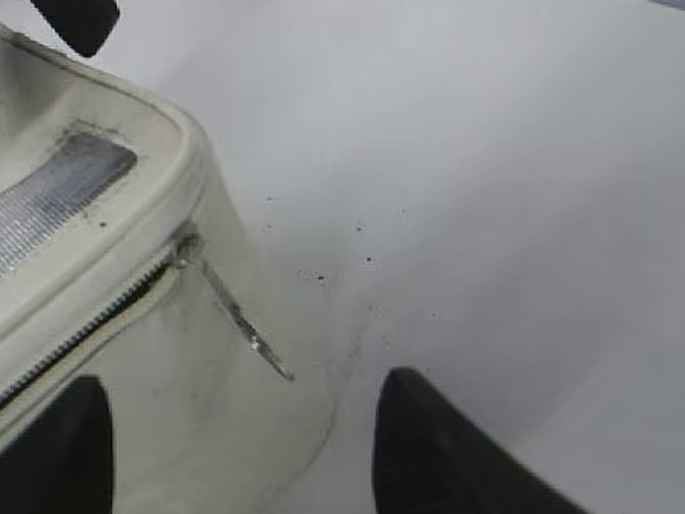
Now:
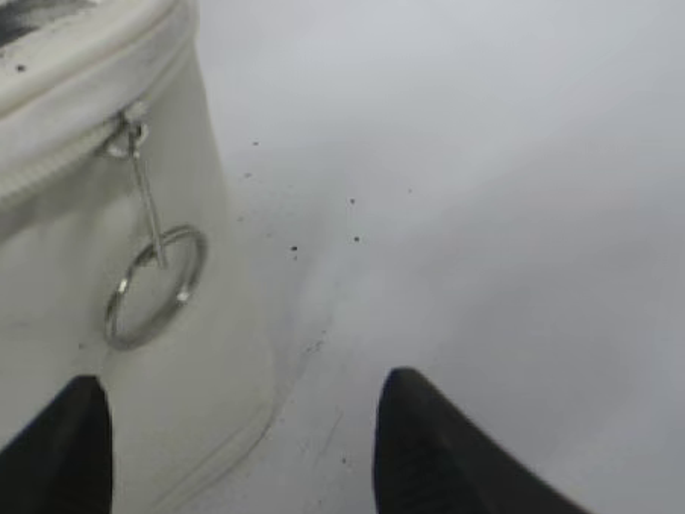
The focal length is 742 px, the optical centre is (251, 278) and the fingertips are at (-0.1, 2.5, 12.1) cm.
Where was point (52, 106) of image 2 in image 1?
[128, 243]
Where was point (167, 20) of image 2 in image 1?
[189, 166]
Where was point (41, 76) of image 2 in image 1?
[118, 228]
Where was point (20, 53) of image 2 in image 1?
[99, 213]
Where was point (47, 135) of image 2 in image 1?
[129, 261]
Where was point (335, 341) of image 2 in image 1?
[370, 344]
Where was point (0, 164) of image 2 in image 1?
[105, 289]
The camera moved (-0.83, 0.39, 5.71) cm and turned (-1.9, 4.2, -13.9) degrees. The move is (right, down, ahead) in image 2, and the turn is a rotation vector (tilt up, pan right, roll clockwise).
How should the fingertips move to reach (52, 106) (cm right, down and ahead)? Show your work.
Same point in image 1: (128, 243)
Lens distortion: small
Without the rotation = (128, 243) rotated by (1.9, -4.2, 13.9) degrees = (87, 182)
Shift in y = 182 − 106 = 76 px
Pixels from centre = 182 − 278 = -96 px
Depth = (focal length × move down − pixels from centre × move ahead) ÷ shift = (742 × 0.39 − (-96) × 5.71) ÷ 76 = (289.38 − (-548.16)) ÷ 76 = 837.54 ÷ 76 = 11.0 cm
Right of the camera = (x − centre x) × depth ÷ focal length = (52 − 251) × 11.0 ÷ 742 = -3.0 cm
Down from the camera = (y − centre y) × depth ÷ focal length = (106 − 278) × 11.0 ÷ 742 = -2.5 cm
Offset = (right, down, depth) − fingertips = (-3.0, -2.5, 11.0) − (-0.1, 2.5, 12.1) = (-2.9, -5.0, -1.1) cm
Between the fingers? no
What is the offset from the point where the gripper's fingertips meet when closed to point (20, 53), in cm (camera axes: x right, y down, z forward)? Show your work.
Same point in image 1: (99, 213)
Lens distortion: small
Without the rotation = (99, 213) rotated by (1.9, -4.2, 13.9) degrees = (65, 145)
Shift in y = 145 − 53 = 92 px
Pixels from centre = 145 − 278 = -133 px
Depth = (focal length × move down − pixels from centre × move ahead) ÷ shift = (742 × 0.39 − (-133) × 5.71) ÷ 92 = (289.38 − (-759.43)) ÷ 92 = 1048.81 ÷ 92 = 11.4 cm
Right of the camera = (x − centre x) × depth ÷ focal length = (20 − 251) × 11.4 ÷ 742 = -3.5 cm
Down from the camera = (y − centre y) × depth ÷ focal length = (53 − 278) × 11.4 ÷ 742 = -3.5 cm
Offset = (right, down, depth) − fingertips = (-3.5, -3.5, 11.4) − (-0.1, 2.5, 12.1) = (-3.4, -6.0, -0.7) cm
Between the fingers? no
